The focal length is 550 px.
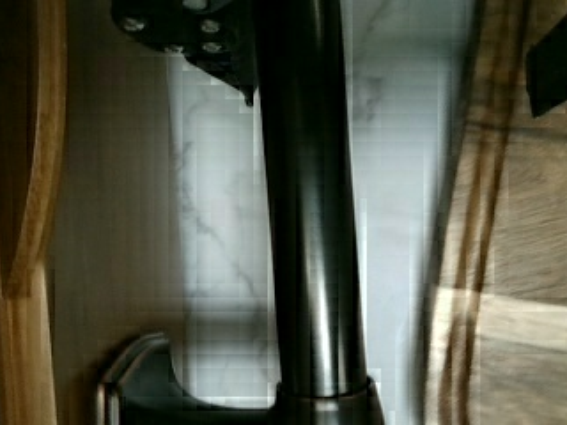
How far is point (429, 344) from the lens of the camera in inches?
7.73

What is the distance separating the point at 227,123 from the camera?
216mm

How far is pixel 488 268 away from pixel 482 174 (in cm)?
3.3

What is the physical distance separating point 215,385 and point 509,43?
0.17 m

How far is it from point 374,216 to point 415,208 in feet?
0.05

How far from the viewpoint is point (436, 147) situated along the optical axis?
0.684 ft

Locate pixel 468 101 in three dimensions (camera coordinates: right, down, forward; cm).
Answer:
(6.6, -3.9, 19.4)

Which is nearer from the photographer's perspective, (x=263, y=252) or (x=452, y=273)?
(x=452, y=273)

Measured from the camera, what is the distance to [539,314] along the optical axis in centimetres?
19.3

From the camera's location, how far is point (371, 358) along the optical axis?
0.21 metres

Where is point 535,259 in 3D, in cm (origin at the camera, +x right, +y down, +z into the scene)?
(8.8, 1.6, 19.2)

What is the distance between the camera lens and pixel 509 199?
7.59 inches

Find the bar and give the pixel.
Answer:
(310, 220)

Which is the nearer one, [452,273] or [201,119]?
[452,273]

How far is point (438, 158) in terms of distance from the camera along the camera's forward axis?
208 mm

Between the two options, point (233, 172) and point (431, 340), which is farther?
point (233, 172)

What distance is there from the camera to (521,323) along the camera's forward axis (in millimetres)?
193

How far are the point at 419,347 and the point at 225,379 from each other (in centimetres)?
7.7
